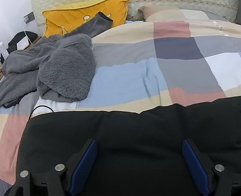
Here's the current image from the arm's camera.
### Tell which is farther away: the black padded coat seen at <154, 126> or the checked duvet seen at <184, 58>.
the checked duvet

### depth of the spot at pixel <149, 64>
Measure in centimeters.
about 40.4 cm

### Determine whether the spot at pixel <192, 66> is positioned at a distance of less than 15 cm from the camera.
no

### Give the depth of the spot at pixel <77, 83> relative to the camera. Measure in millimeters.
about 363 mm

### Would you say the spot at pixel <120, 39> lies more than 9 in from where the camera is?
yes

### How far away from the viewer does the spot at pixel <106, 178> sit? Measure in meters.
about 0.093 m

